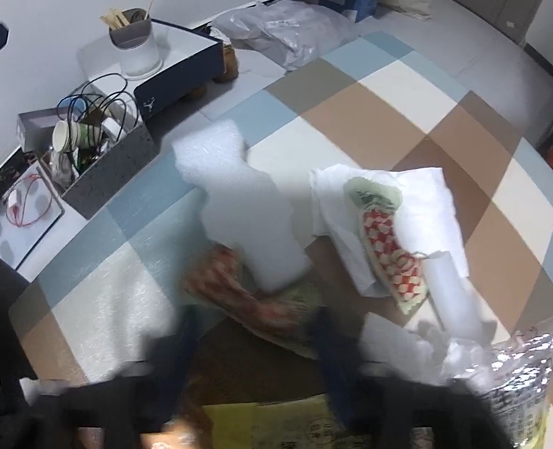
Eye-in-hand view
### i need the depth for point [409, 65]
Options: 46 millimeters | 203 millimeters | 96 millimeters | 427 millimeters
203 millimeters

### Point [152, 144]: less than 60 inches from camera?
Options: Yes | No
Yes

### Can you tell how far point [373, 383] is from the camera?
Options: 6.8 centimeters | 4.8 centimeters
6.8 centimeters

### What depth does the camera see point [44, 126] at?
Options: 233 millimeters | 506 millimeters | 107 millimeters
506 millimeters

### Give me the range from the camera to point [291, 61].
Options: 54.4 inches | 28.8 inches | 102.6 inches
28.8 inches

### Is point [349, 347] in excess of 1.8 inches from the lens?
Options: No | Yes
Yes

